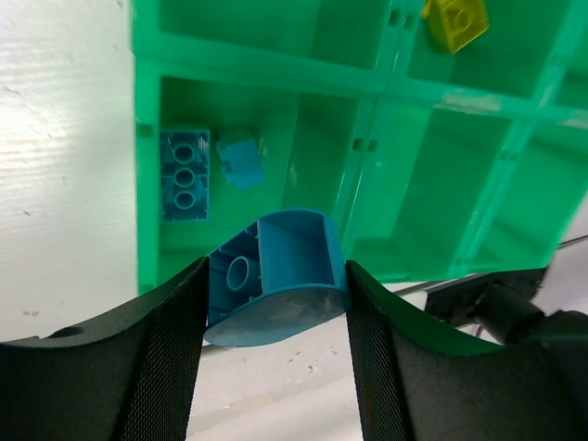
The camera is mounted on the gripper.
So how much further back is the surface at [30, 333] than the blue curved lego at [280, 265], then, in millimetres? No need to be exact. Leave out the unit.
150
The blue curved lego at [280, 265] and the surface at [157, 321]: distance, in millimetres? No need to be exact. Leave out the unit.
49
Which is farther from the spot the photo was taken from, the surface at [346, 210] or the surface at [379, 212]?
surface at [379, 212]
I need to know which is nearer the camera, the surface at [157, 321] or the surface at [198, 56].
surface at [157, 321]
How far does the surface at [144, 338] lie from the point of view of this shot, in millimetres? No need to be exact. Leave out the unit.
77
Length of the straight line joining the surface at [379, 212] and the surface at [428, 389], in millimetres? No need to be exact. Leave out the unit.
285
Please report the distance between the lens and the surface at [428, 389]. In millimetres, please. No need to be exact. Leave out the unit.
61
